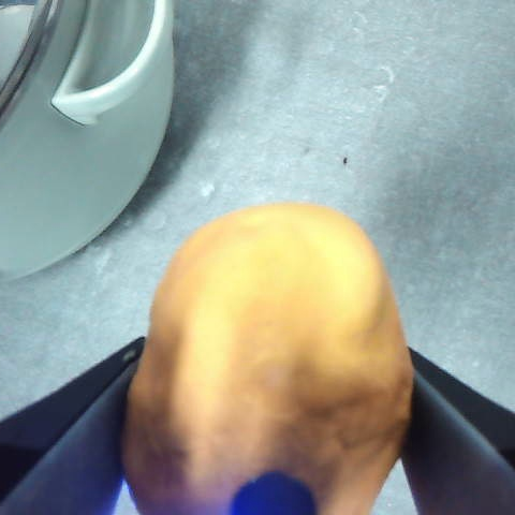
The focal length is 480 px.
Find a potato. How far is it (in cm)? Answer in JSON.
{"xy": [274, 355], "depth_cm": 8.1}
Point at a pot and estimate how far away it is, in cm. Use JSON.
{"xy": [33, 141], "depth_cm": 19.5}
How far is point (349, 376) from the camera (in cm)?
8.3
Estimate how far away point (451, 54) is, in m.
0.290
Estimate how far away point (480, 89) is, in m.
0.285
